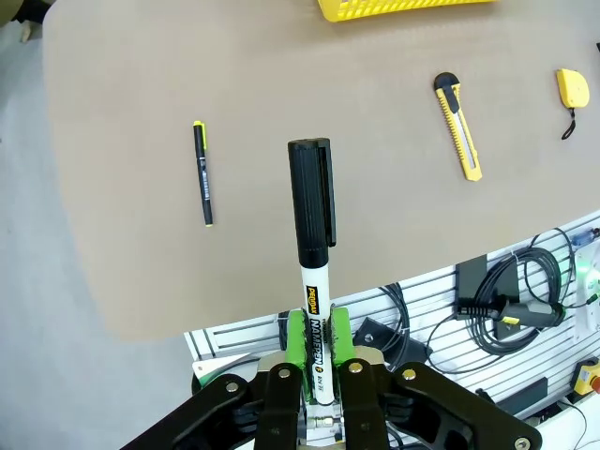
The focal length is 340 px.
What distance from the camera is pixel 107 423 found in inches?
60.63

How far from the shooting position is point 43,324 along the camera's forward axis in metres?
1.44

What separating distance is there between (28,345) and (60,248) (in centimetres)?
76.6

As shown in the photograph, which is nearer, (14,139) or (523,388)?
(523,388)

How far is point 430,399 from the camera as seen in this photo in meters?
0.09

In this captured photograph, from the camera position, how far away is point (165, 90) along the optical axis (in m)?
0.40

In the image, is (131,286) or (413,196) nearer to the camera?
(413,196)

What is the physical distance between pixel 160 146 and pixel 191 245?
0.14 meters

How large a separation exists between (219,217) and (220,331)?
26.9 cm

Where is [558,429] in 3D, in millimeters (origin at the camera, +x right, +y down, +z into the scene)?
(633, 494, 535)

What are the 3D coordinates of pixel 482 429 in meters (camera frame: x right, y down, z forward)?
(0.048, 0.053, 0.068)

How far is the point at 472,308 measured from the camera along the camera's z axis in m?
0.55

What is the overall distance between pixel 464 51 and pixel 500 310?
44.2 centimetres

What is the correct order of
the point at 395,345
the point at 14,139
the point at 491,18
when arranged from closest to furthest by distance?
the point at 491,18, the point at 395,345, the point at 14,139

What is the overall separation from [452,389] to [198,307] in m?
0.40

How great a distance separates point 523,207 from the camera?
1.334 ft

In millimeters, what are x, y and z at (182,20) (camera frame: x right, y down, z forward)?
(-159, -283, 387)

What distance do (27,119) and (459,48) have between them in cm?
185.4

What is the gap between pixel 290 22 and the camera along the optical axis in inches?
15.14

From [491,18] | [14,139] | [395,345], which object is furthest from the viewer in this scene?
[14,139]

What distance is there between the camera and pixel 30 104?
1259 millimetres

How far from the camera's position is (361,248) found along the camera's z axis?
0.42 metres

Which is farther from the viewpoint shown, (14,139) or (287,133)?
(14,139)
